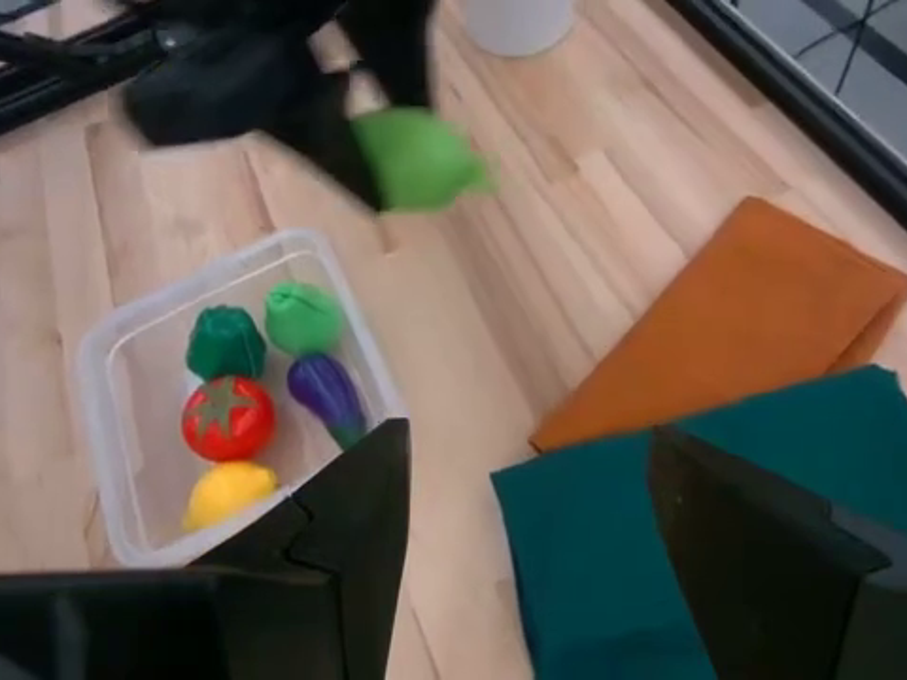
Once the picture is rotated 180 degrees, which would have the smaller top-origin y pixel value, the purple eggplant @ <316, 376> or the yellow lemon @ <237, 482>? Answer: the yellow lemon
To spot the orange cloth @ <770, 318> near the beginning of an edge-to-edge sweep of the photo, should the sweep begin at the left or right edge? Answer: right
